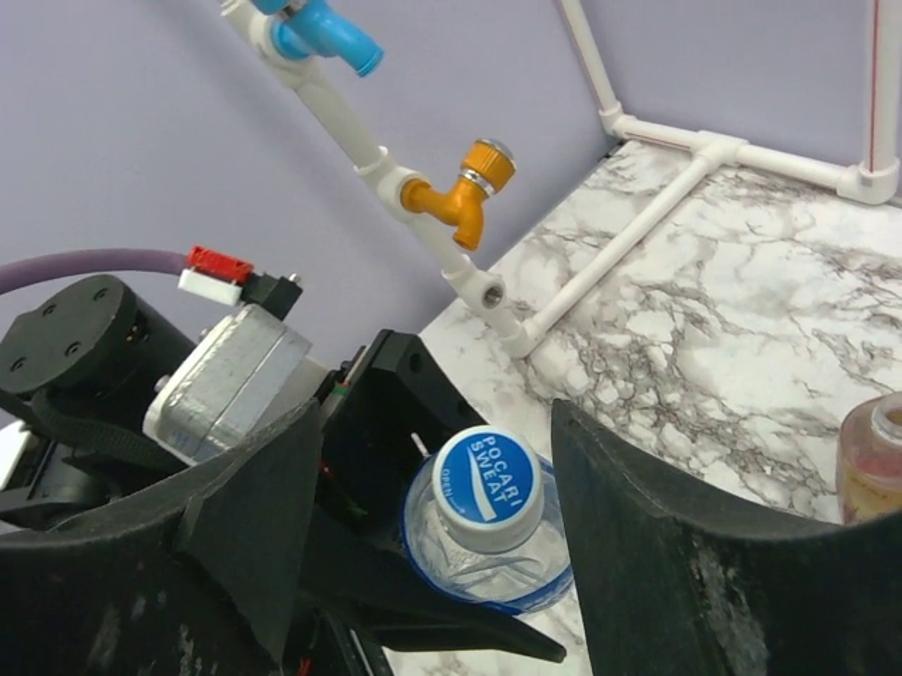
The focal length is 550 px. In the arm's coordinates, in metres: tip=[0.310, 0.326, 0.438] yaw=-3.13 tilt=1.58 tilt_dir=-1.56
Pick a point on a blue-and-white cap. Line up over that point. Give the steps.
Blue-and-white cap: at (486, 472)
Where the gripper would land: (451, 432)
Offset right in the image ≈ 0.008 m
Offset up in the image ≈ -0.012 m
Image right, in the arm's axes = (cos(yaw), sin(yaw)) = (cos(-3.13), sin(-3.13)) = (-1.000, -0.012)
Image up, in the arm's axes = (-sin(yaw), cos(yaw)) = (0.012, -1.000)
Move = offset right · image right + offset up · image up = 0.008 · (-1.000, -0.012) + (-0.012) · (0.012, -1.000) = (-0.008, 0.012) m
Goal = tip + move = (0.310, 0.326) + (-0.008, 0.012) = (0.302, 0.338) m
Length of the move = √((-0.008)² + 0.012²) = 0.014 m
Lined up before moving (within 0.02 m)? 0.014 < 0.02, so yes
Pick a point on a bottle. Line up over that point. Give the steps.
Bottle: at (481, 521)
Where the gripper would land: (451, 432)
Offset right in the image ≈ 0.006 m
Offset up in the image ≈ -0.025 m
Image right, in the arm's axes = (cos(yaw), sin(yaw)) = (cos(-3.13), sin(-3.13)) = (-1.000, -0.012)
Image up, in the arm's axes = (-sin(yaw), cos(yaw)) = (0.012, -1.000)
Move = offset right · image right + offset up · image up = 0.006 · (-1.000, -0.012) + (-0.025) · (0.012, -1.000) = (-0.006, 0.025) m
Goal = tip + move = (0.310, 0.326) + (-0.006, 0.025) = (0.304, 0.351) m
Length of the move = √((-0.006)² + 0.025²) = 0.026 m
Lined up before moving (within 0.02 m)? 0.026 ≥ 0.02, so no
